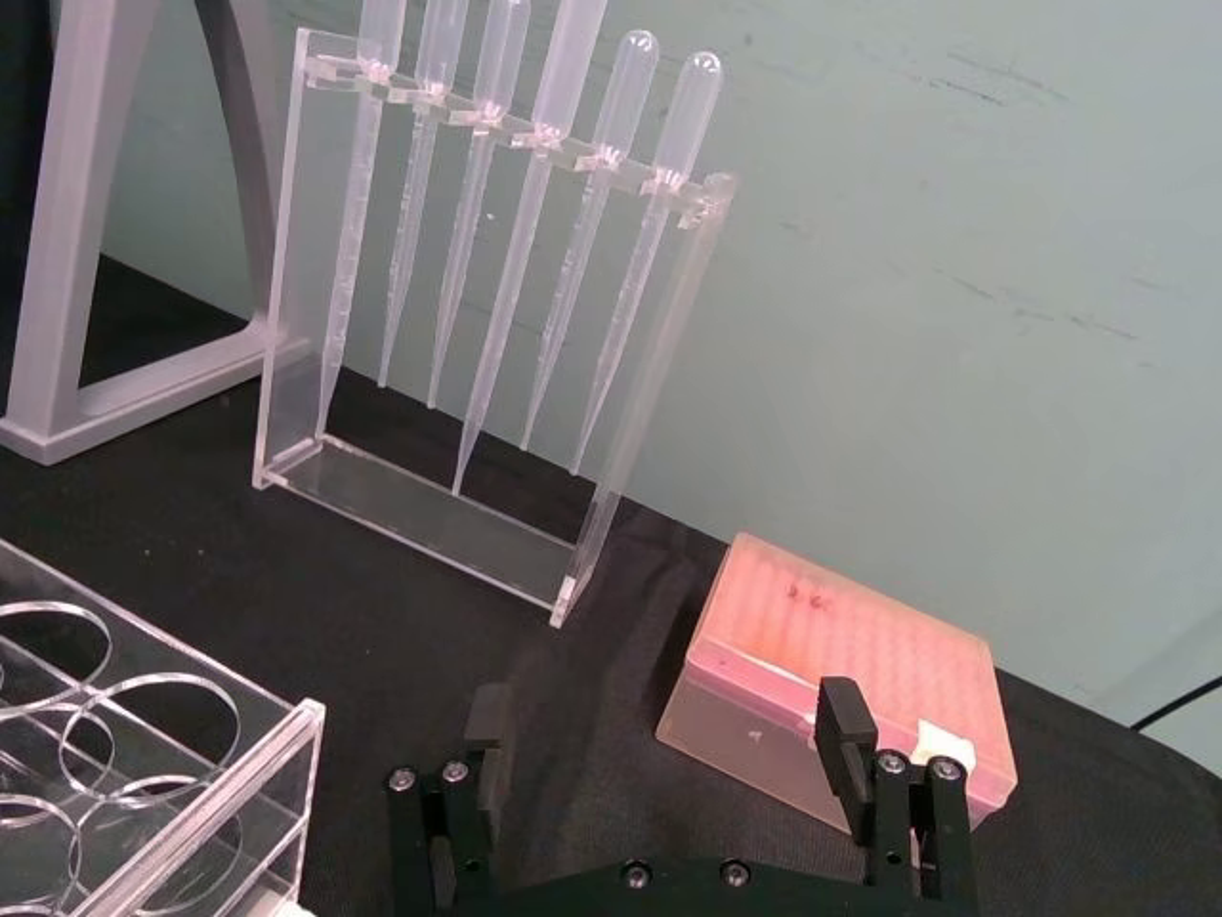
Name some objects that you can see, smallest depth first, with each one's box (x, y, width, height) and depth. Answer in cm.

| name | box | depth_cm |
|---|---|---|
| clear plastic pipette | [569, 52, 153, 422] | 23.9 |
| clear plastic pipette | [521, 31, 138, 418] | 24.0 |
| clear plastic pipette | [453, 0, 154, 495] | 24.8 |
| clear plastic pipette | [378, 0, 90, 386] | 25.4 |
| clear plastic pipette | [428, 0, 103, 407] | 25.5 |
| clear plastic pipette | [315, 0, 92, 437] | 26.3 |
| pink pipette tip box | [657, 533, 361, 296] | 28.5 |
| white plastic frame | [0, 0, 281, 464] | 30.5 |
| clear acrylic tube rack | [254, 29, 483, 598] | 31.1 |
| clear acrylic pipette stand | [254, 29, 483, 598] | 34.8 |

